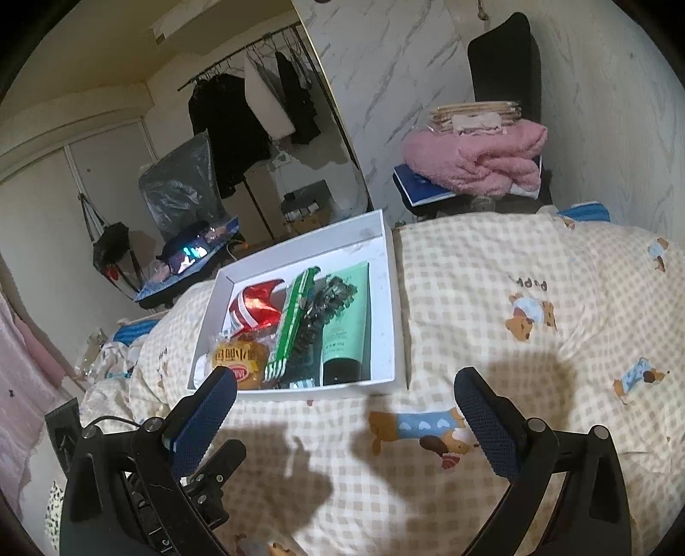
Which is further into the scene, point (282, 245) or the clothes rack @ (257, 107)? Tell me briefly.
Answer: I'd go with the clothes rack @ (257, 107).
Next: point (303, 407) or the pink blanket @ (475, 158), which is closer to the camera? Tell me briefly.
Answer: Point (303, 407).
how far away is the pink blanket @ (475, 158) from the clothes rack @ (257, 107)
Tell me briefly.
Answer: It comes to 1114 mm.
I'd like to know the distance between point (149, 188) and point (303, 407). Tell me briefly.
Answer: Best guess: 1368 mm.
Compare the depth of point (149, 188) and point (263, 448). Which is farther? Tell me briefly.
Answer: point (149, 188)
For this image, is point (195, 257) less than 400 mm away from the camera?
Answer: no
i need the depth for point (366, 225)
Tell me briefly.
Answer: Roughly 309 mm.
